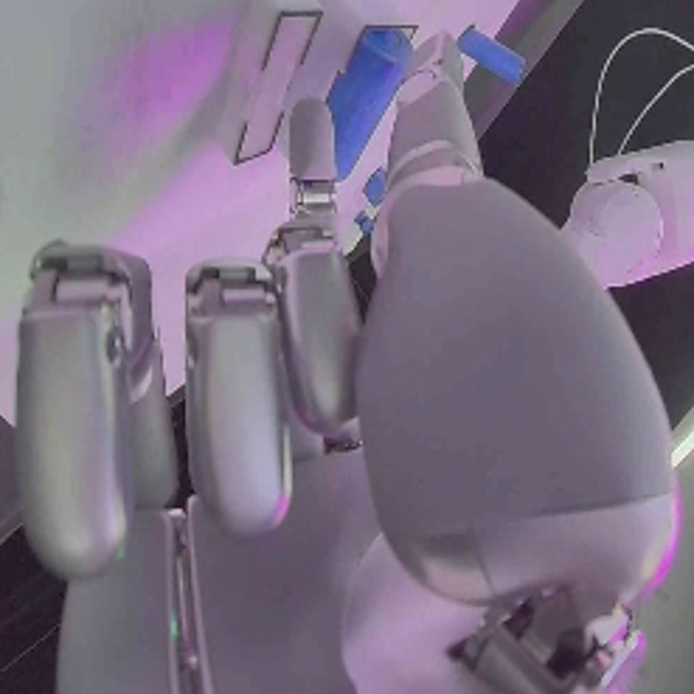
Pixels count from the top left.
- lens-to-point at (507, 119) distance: 675 millimetres
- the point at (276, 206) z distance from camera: 217 millimetres
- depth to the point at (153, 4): 69 millimetres
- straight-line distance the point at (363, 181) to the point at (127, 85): 220 millimetres
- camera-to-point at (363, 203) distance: 328 millimetres
